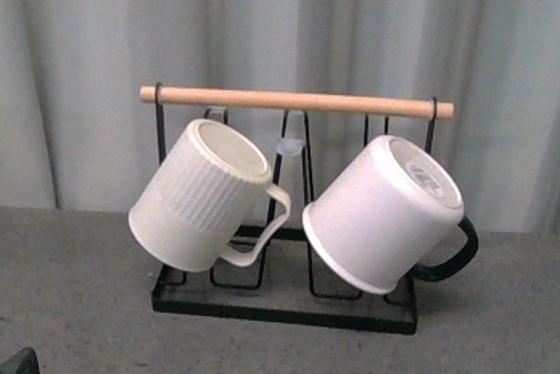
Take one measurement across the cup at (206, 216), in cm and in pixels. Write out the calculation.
Physical size ≈ 11.5 cm
Edge pixels: (172, 265), (255, 146)
Apparent size = sqrt((255 - 172)^2 + (265 - 146)^2) = 145 px
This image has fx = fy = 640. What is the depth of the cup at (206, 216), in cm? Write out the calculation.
Distance = focal length * physical size / apparent size = 640 * 11.5 / 145 = 50.8 cm
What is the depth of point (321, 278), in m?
0.587
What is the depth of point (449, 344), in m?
0.523
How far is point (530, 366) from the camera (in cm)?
49.8
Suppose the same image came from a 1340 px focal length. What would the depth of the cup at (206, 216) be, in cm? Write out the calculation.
Distance = focal length * physical size / apparent size = 1340 * 11.5 / 145 = 106.3 cm
